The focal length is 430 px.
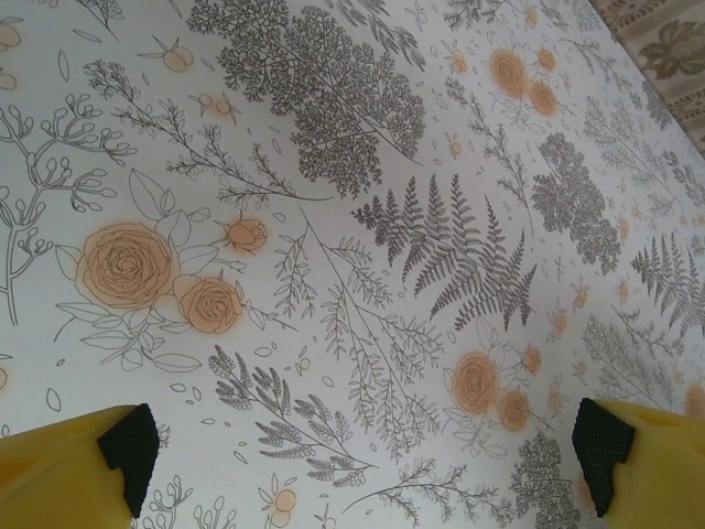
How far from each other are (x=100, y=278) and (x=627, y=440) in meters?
0.20

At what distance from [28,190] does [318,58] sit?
16.5 centimetres

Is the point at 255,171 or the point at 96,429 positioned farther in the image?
the point at 255,171

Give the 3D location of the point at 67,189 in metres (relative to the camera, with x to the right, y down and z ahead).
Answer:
(-0.125, -0.033, 0.184)

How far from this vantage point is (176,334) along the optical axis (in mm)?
198

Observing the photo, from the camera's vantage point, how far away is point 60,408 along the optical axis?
0.17m

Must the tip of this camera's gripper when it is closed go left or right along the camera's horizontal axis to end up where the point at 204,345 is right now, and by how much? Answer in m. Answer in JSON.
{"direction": "left", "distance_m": 0.074}

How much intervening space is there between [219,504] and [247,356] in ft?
0.22

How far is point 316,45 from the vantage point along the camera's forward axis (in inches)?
10.01

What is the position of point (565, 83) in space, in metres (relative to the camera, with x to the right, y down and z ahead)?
(0.184, -0.159, 0.373)

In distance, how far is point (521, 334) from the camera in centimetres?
30.8

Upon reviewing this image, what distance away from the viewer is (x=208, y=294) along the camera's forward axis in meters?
0.21

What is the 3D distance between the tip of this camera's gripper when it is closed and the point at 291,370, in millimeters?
135

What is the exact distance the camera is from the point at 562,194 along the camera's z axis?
0.35 m

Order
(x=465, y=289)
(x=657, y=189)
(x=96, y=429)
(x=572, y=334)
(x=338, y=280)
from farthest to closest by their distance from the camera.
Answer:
(x=657, y=189) → (x=572, y=334) → (x=465, y=289) → (x=338, y=280) → (x=96, y=429)

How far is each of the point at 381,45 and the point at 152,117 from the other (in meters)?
0.15

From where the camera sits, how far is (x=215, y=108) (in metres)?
0.22

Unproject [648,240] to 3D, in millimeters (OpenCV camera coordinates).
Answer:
(280, -23, 408)

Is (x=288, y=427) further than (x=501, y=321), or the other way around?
(x=501, y=321)

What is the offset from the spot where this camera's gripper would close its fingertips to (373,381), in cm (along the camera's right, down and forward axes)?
(0.8, 3.2, 15.2)

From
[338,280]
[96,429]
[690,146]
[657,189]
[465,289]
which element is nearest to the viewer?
[96,429]

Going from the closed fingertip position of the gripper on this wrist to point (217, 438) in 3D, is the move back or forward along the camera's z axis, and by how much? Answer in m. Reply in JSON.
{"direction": "forward", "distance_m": 0.108}

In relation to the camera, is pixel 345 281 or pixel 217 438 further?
pixel 345 281

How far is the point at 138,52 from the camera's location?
20.5 cm

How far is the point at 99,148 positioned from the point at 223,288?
0.08 metres

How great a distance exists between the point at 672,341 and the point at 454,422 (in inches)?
10.98

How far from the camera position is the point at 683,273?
0.43 m
